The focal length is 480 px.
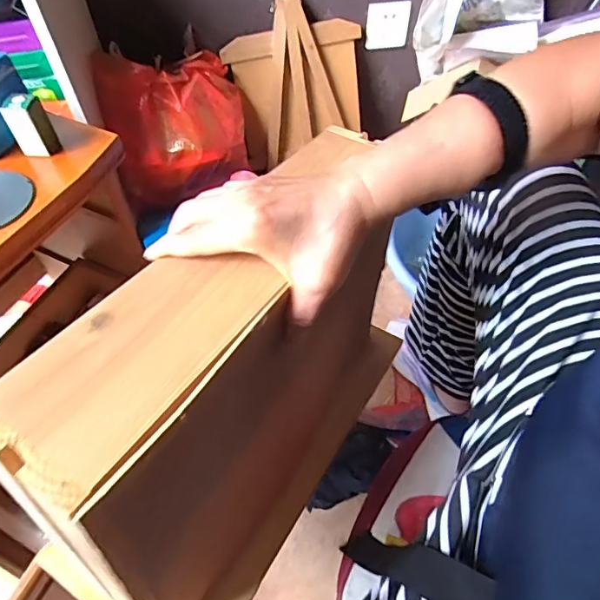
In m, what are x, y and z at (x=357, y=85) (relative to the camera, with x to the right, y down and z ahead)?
(0.128, -0.478, 1.053)

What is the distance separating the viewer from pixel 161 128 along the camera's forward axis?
87.9 centimetres

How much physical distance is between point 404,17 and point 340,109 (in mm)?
221

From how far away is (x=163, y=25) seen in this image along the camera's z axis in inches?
35.67

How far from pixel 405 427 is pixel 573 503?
584 mm

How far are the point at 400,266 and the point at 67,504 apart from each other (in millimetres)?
705

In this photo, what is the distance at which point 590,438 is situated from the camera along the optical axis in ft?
0.765

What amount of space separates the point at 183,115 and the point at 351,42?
0.388m

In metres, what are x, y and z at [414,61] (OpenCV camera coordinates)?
(0.256, -0.533, 1.054)

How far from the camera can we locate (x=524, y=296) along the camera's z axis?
44.8cm

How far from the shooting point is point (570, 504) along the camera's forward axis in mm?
236

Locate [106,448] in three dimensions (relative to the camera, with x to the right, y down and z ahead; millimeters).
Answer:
(-92, 70, 232)

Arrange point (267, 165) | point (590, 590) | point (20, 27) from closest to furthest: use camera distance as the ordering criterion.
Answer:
point (590, 590) → point (20, 27) → point (267, 165)

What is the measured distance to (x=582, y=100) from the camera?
0.302 meters

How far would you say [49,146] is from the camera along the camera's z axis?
0.491 m

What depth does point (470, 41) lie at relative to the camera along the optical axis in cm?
101.8

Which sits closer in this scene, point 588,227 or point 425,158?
point 425,158

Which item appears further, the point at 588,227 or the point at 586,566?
the point at 588,227

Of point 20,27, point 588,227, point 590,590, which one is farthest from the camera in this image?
point 20,27

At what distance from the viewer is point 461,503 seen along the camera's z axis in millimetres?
376

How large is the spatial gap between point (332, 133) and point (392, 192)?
7.04 inches

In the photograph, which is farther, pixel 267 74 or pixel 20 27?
pixel 267 74

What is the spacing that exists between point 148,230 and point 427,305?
1.926 feet
